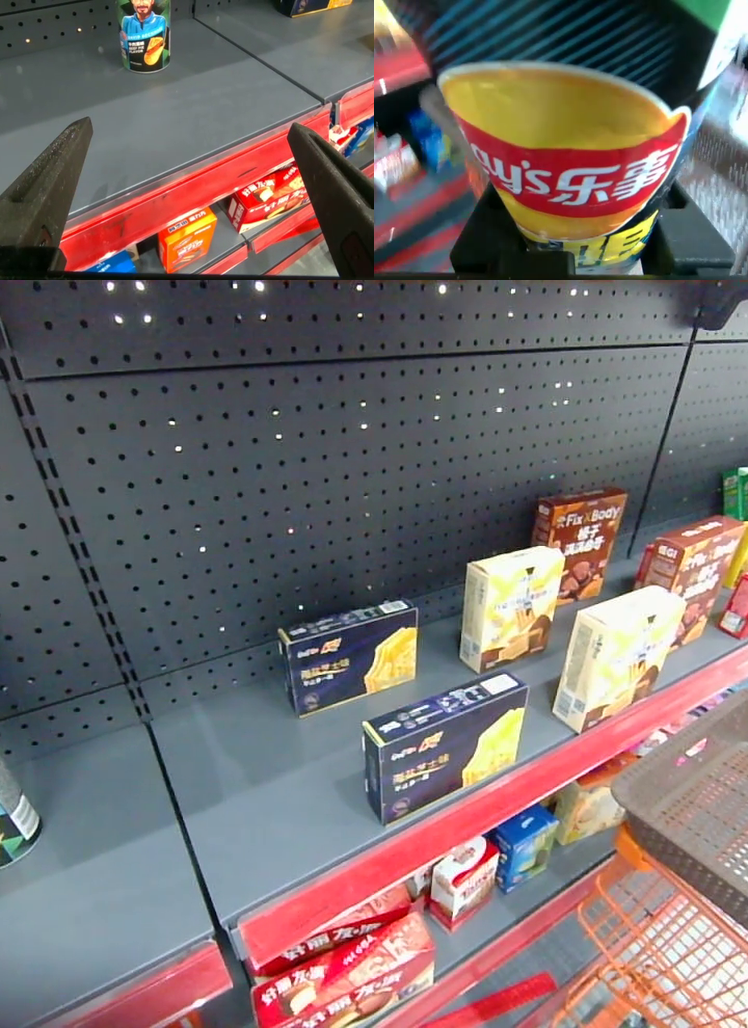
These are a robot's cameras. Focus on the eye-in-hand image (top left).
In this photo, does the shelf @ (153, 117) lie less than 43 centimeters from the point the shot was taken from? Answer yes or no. Yes.
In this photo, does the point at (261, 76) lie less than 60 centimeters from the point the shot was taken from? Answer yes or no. Yes.
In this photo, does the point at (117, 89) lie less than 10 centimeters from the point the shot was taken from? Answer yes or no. No.
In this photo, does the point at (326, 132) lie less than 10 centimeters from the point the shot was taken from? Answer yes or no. No.
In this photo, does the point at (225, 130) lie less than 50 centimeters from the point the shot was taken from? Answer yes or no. Yes.
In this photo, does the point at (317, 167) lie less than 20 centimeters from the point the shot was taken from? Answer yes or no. Yes.
